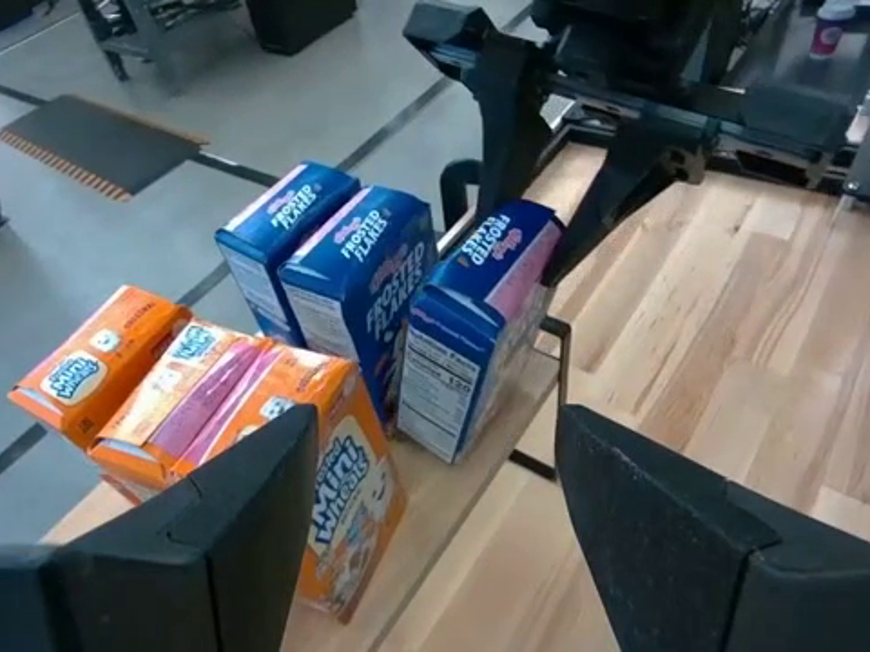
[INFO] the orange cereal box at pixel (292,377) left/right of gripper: left
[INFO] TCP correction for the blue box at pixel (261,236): 2.9 in to the left and 0.0 in up
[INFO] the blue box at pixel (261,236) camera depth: 11.4 in
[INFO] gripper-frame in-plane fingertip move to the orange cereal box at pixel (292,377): 1.9 in to the left and 1.5 in down
